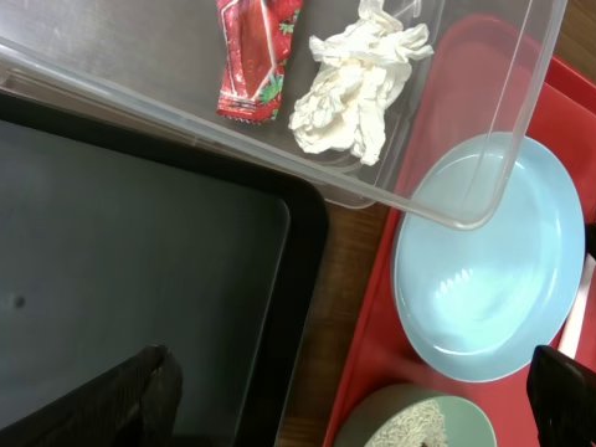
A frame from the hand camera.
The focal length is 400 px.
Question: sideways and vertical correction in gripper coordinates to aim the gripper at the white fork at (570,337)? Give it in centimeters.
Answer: Move the gripper 19.6 centimeters right and 17.9 centimeters down.

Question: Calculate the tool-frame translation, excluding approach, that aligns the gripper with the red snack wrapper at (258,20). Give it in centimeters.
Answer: Shift 4.9 centimeters left and 7.6 centimeters up.

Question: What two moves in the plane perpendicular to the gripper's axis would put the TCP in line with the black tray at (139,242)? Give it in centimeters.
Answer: The in-plane displacement from the gripper axis to the black tray at (139,242) amounts to 11.2 centimeters left and 2.9 centimeters down.

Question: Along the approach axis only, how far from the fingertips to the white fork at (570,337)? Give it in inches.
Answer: Around 8.3 inches to go.

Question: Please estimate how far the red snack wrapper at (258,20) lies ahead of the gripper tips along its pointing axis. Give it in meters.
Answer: Looks like 0.162 meters.

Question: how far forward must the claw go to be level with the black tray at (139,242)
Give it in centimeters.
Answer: Approx. 11.4 centimeters.

